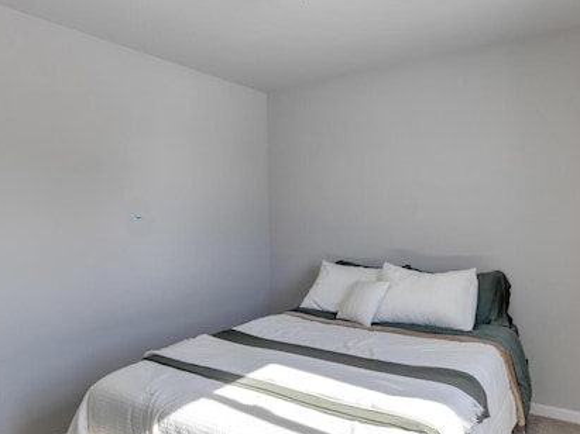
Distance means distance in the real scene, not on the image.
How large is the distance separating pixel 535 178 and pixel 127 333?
2816 millimetres

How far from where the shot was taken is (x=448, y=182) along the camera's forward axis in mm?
3063

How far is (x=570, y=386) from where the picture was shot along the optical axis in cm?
259

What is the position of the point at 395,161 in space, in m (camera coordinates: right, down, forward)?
(0.81, -0.42, 3.30)

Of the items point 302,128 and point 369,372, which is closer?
point 369,372

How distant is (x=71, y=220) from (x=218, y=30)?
4.67 feet

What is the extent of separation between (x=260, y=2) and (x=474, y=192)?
1.80m

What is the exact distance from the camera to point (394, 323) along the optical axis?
2674 mm

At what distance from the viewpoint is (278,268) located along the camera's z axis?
4017mm

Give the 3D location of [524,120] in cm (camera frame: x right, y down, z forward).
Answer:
(150, -62, 274)

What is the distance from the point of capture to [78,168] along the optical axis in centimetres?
275

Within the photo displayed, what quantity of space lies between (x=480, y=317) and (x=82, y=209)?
8.21 feet

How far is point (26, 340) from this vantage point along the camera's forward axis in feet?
8.23

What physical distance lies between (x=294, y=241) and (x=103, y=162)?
5.49 feet

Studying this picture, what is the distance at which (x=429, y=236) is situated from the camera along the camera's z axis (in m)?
3.14

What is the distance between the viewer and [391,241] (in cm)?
332

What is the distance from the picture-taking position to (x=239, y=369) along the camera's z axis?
6.37 feet

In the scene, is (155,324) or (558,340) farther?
(155,324)

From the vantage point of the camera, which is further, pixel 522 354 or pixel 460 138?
pixel 460 138

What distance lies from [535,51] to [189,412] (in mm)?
2809

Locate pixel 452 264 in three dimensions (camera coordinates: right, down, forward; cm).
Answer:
(115, 33, 303)

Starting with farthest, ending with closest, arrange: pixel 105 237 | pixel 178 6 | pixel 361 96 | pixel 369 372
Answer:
pixel 361 96 → pixel 105 237 → pixel 178 6 → pixel 369 372

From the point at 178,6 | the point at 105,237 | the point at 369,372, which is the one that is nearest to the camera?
the point at 369,372
